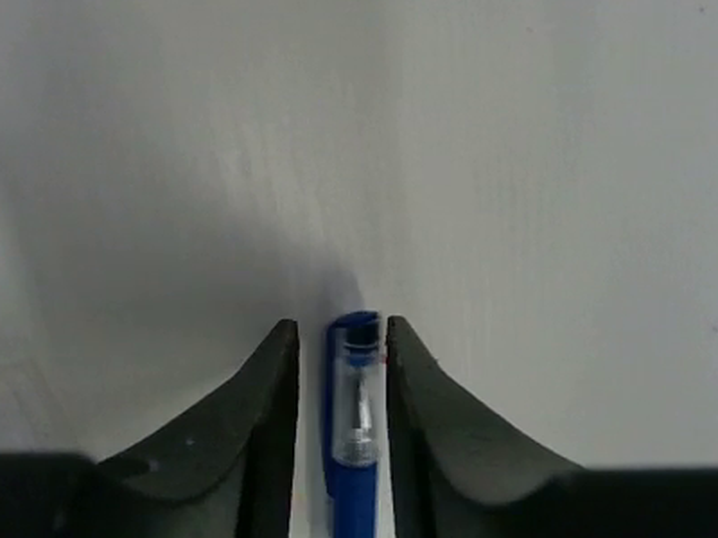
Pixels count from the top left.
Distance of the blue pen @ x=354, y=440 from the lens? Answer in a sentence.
Measured from the camera, the blue pen @ x=354, y=440 is 15.1 cm away.
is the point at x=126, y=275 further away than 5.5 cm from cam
yes
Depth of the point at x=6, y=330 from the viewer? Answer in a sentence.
In this image, the depth of the point at x=6, y=330 is roughly 12.5 cm.
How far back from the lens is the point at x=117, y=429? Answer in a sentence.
In camera coordinates, the point at x=117, y=429 has a depth of 14.0 cm.
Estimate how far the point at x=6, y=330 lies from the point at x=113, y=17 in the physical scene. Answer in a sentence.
The Euclidean distance from the point at x=113, y=17 to the point at x=6, y=330 measures 5.9 cm.
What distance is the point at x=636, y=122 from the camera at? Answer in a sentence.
Looking through the camera, the point at x=636, y=122 is about 17.6 cm away.
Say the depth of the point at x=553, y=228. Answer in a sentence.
From where the picture was taken, the point at x=553, y=228 is about 17.5 cm away.
